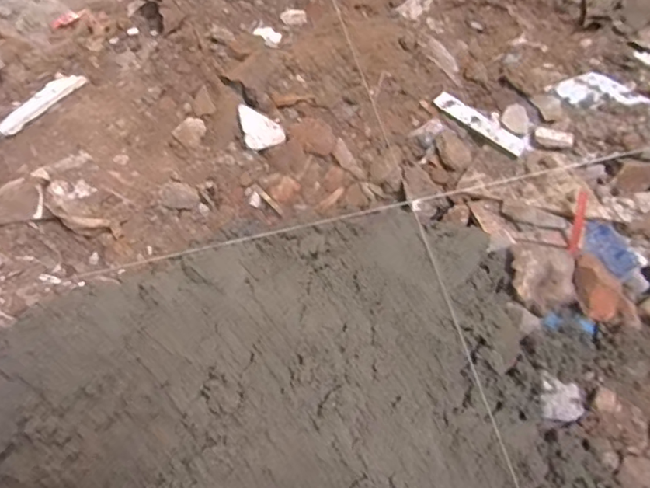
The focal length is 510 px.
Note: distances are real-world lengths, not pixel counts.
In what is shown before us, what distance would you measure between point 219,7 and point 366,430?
639 millimetres

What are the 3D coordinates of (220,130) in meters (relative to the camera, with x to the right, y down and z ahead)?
(-0.132, -0.143, 0.640)

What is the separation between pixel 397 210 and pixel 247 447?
0.292 metres

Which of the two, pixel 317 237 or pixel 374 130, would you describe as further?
pixel 374 130

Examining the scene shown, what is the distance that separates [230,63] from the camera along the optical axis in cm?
67.9

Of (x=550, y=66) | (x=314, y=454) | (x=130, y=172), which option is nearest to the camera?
(x=314, y=454)

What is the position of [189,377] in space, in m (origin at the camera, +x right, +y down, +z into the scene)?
(-0.135, 0.132, 0.503)

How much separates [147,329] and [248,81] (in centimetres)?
34.5

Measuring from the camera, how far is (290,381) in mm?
494

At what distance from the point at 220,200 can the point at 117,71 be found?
25.9 cm

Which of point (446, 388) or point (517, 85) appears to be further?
point (517, 85)

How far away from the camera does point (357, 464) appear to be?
461 millimetres

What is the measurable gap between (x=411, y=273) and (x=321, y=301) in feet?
0.331

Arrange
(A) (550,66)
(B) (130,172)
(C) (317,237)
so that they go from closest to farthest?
(C) (317,237) → (B) (130,172) → (A) (550,66)

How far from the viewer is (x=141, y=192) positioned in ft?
1.992

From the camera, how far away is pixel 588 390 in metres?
0.525

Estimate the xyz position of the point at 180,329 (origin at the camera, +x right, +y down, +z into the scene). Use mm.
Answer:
(-147, 88, 519)

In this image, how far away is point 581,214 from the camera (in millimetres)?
577

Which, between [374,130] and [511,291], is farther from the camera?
[374,130]

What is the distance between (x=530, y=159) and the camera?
2.040ft

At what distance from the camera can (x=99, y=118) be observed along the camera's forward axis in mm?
658

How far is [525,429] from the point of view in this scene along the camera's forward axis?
0.481 m

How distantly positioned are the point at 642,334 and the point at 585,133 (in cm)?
25.1
